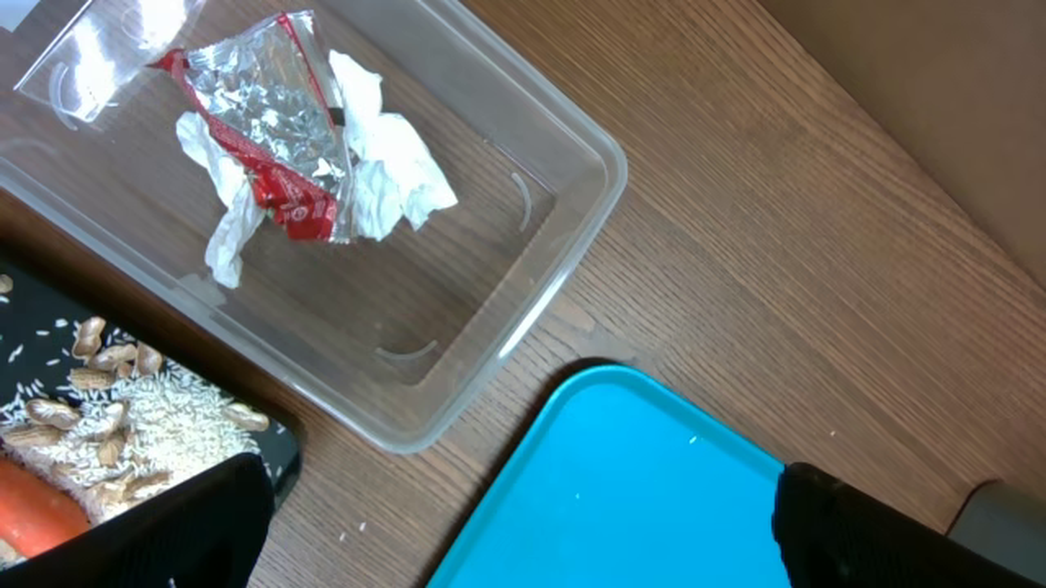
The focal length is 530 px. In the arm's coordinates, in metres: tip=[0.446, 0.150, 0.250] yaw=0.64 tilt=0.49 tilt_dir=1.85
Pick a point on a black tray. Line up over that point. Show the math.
Black tray: at (280, 449)
Spot straight below the gripper: (451, 346)
Error right in the image ~ -0.104 m
Error up in the image ~ -0.061 m
Image right, in the arm's axes = (cos(yaw), sin(yaw)) = (cos(0.64), sin(0.64)) = (0.802, 0.597)
Image up, in the arm's axes = (-sin(yaw), cos(yaw)) = (-0.597, 0.802)
Move = error right * image right + error up * image up = -0.104 * (0.802, 0.597) + (-0.061) * (-0.597, 0.802) = (-0.047, -0.111) m
New position = tip + move = (0.446, 0.150) + (-0.047, -0.111) = (0.399, 0.039) m
Distance to move = sqrt((-0.047)**2 + (-0.111)**2) = 0.121 m
Lined up before moving (within 0.02 m)? 0.121 >= 0.02, so no
